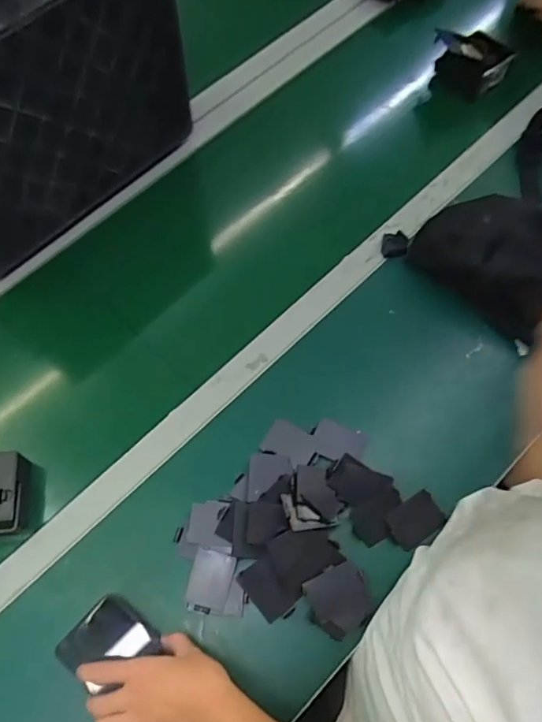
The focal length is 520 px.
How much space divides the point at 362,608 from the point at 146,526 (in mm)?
254

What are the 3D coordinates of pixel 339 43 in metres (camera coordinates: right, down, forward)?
(0.117, -0.533, 1.001)

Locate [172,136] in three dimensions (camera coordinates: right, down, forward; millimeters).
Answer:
(-153, -329, 850)

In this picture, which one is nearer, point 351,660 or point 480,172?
point 351,660

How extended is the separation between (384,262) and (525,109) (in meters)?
0.383

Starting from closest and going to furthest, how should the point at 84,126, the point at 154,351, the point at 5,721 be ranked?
the point at 5,721 → the point at 84,126 → the point at 154,351

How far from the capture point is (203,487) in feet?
1.925

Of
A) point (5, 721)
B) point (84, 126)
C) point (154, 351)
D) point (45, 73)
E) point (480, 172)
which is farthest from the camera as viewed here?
point (154, 351)

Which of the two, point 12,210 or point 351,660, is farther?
point 12,210

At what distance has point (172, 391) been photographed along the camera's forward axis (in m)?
1.181

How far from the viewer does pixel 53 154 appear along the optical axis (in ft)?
2.238

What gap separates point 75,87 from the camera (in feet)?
2.159

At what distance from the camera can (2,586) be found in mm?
528

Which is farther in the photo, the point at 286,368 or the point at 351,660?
the point at 286,368

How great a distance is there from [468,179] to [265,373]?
1.466ft

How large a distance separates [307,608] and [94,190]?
2.048 feet

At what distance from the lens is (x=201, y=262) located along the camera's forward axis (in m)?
1.148

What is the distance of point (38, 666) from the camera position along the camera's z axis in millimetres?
497

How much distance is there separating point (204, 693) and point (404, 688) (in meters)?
0.165

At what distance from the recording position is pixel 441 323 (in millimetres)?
693

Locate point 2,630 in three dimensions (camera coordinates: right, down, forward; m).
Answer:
(-0.285, 0.288, 0.505)

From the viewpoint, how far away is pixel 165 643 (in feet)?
1.574

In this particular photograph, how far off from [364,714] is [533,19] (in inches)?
42.72
